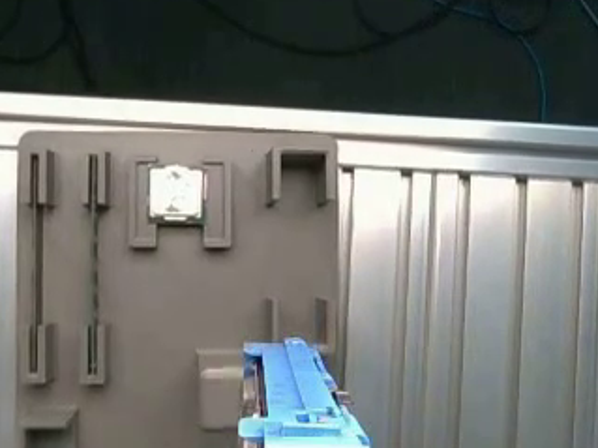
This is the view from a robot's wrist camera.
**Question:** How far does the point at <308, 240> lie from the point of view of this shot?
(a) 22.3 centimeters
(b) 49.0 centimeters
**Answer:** (b) 49.0 centimeters

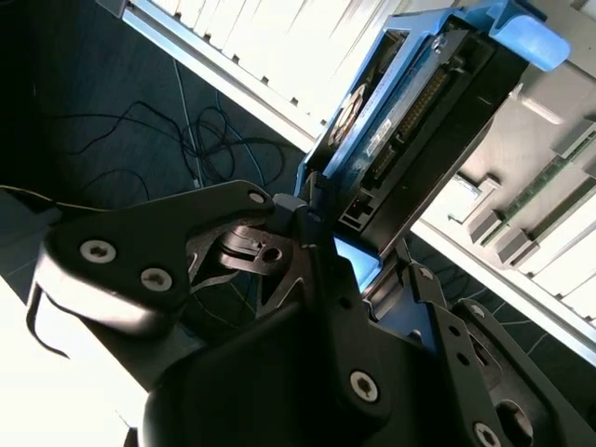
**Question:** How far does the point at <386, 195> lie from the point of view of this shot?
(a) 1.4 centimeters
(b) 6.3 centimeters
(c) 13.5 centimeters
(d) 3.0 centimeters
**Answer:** (c) 13.5 centimeters

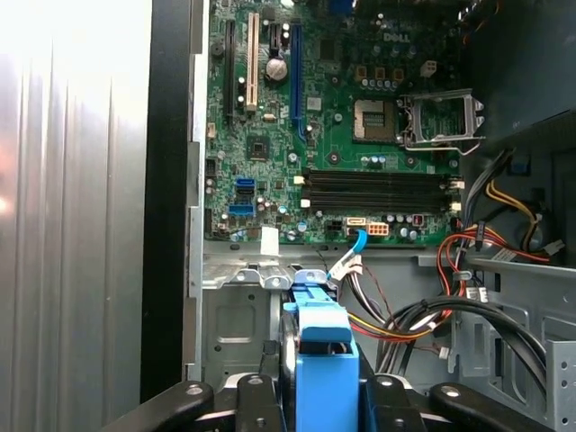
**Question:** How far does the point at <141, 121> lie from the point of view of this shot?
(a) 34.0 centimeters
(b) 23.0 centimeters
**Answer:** (a) 34.0 centimeters

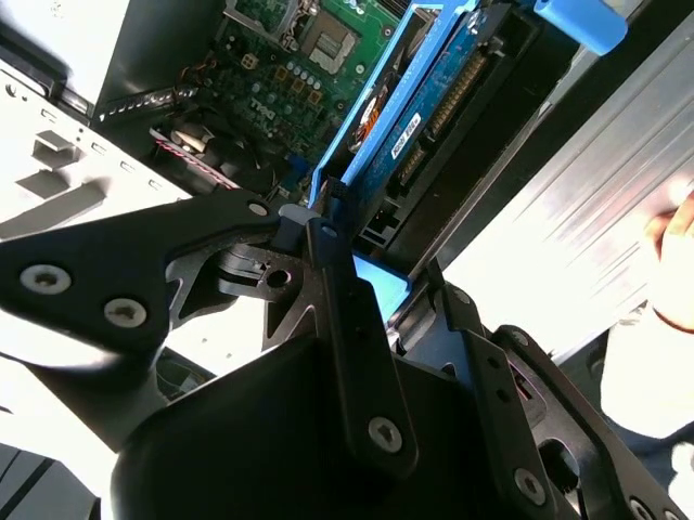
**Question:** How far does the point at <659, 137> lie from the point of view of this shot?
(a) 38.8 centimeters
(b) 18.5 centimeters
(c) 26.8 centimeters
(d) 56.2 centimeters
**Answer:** (a) 38.8 centimeters

